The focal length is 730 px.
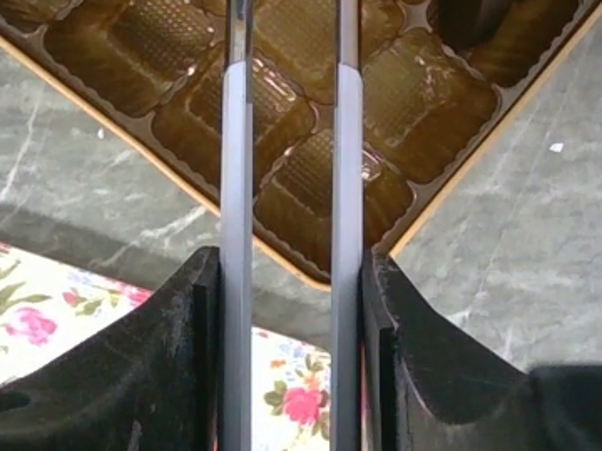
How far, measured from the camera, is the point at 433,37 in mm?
242

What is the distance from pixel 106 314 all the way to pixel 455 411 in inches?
9.94

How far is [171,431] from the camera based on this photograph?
0.103 m

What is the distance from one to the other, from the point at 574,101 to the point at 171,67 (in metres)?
0.165

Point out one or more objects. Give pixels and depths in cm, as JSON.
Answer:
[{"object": "gold box", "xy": [106, 30], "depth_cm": 27.1}]

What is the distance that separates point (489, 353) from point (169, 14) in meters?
0.214

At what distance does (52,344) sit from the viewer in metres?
0.304

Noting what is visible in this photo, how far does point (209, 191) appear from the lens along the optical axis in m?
0.242

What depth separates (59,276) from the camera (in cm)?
29.7

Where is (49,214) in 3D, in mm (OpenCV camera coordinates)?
(-101, -5, 294)

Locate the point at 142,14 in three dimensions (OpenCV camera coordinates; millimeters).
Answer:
(-60, -80, 271)

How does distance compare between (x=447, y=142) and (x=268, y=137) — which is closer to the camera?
(x=447, y=142)

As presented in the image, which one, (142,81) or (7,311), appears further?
(7,311)

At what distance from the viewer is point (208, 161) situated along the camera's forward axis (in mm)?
257

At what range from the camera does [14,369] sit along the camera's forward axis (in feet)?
1.002

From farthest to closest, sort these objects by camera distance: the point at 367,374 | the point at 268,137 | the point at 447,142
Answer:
the point at 268,137, the point at 447,142, the point at 367,374

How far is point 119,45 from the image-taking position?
10.74 inches
